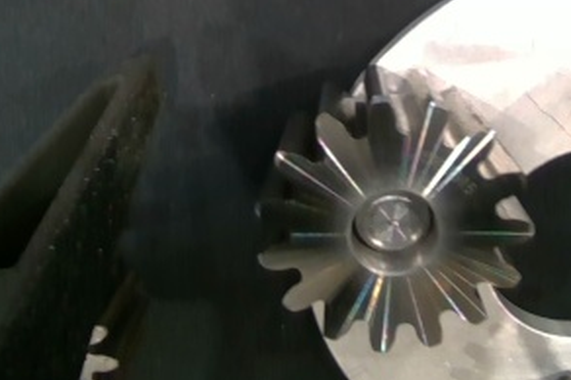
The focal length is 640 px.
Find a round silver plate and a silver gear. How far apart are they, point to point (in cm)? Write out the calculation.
Round silver plate: at (540, 42), depth ≈ 14.3 cm
Silver gear: at (397, 220), depth ≈ 11.6 cm
Offset across the image ≈ 4.9 cm
Depth offset = 14.3 − 11.6 = 2.7 cm
Total distance = √(offset across the image² + depth offset²) = √(4.9² + 2.7²) = 5.6 cm
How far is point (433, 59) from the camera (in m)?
0.14
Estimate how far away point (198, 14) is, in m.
0.14
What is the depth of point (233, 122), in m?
0.15
